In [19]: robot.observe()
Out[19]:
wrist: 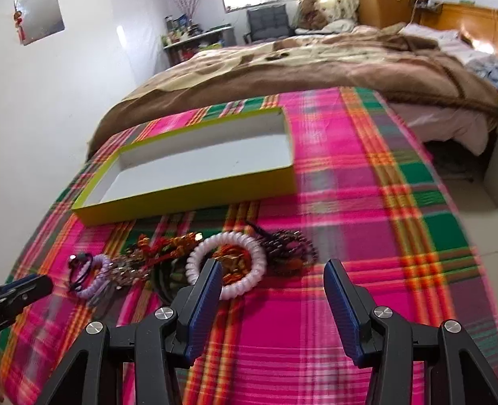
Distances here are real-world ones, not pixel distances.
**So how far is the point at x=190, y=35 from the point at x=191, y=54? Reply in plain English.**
That's roughly 0.8 ft.

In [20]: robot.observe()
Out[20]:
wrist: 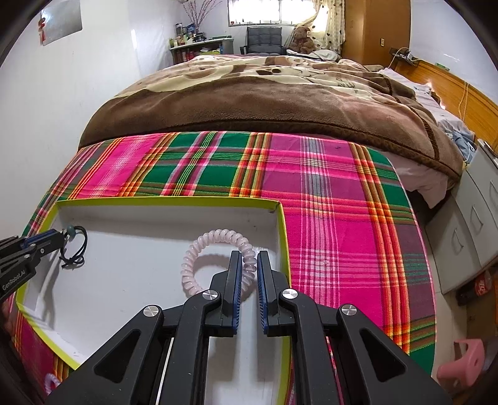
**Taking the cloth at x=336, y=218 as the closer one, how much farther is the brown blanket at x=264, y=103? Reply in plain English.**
The gap is 1.1 ft.

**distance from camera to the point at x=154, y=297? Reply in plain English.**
0.4 ft or so.

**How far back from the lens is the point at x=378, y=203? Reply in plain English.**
0.6 ft from the camera.

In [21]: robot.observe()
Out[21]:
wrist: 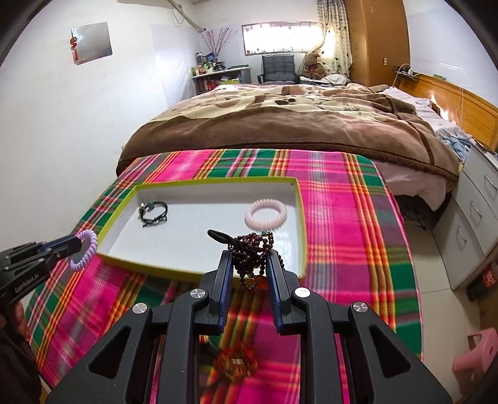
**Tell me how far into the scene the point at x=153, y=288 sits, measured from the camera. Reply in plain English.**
I'd estimate 0.6 ft.

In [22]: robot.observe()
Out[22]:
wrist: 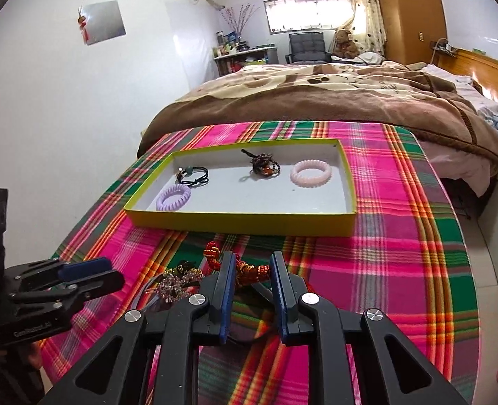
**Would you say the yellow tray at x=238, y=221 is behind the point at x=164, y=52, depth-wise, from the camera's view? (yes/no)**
No

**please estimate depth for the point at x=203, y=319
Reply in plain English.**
I'd estimate 0.2 ft.

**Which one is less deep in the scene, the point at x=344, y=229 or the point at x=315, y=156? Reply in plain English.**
The point at x=344, y=229 is closer.

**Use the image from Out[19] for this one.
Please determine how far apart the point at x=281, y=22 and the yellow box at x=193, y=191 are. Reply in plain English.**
Around 9.1 ft, point to point.

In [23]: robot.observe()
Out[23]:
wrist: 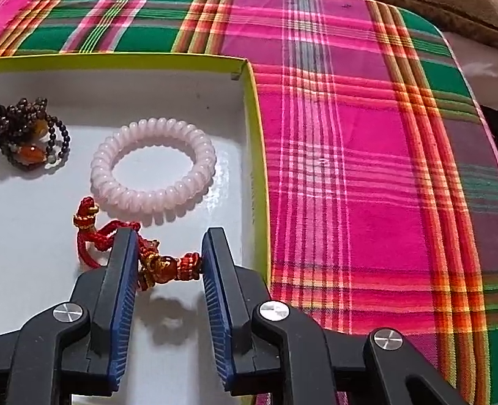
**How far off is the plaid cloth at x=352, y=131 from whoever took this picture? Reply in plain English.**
0.6 ft from the camera.

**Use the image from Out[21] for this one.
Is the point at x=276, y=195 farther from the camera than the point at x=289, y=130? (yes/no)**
No

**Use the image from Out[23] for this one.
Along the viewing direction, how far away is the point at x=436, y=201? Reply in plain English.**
0.6 ft.

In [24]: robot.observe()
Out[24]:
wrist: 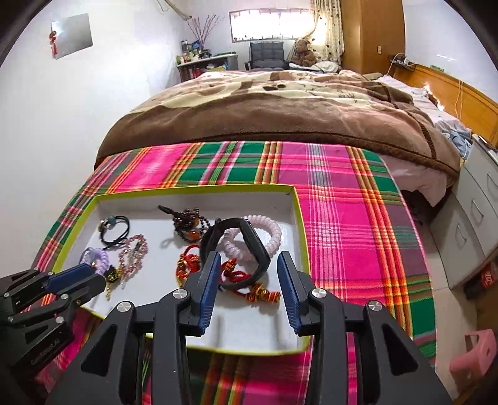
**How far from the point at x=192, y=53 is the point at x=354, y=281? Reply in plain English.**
Estimated: 9.7 ft.

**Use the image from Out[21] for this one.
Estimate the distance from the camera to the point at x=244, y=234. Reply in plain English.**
I'd say 0.8 ft.

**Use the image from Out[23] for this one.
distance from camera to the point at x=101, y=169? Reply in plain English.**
About 0.5 ft.

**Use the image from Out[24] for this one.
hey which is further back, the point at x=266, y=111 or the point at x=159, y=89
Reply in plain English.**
Probably the point at x=159, y=89.

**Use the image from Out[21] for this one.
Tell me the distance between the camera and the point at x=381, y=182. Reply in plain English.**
The point at x=381, y=182 sits about 0.9 ft away.

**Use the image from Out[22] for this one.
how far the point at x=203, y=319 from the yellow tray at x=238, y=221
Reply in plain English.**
Best guess: 0.5 ft.

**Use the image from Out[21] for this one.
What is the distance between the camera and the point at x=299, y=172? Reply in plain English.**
The camera is 1.1 ft from the point at x=299, y=172.

